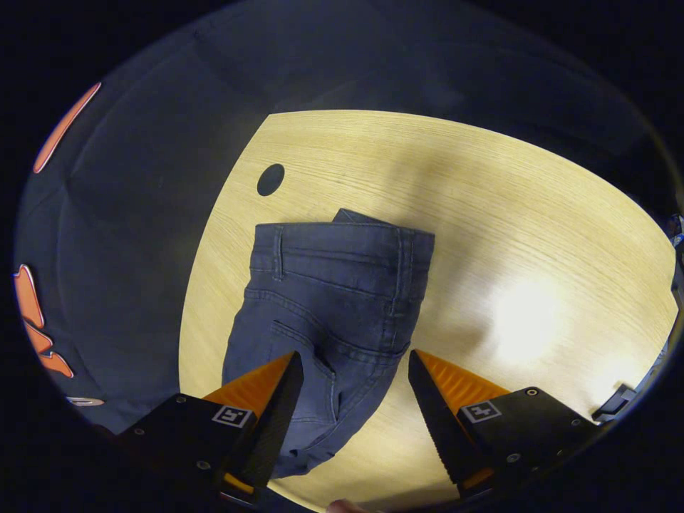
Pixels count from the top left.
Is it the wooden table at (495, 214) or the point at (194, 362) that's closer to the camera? The wooden table at (495, 214) is in front.
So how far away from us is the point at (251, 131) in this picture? About 34.9 centimeters.
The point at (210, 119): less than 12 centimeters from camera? Nope.
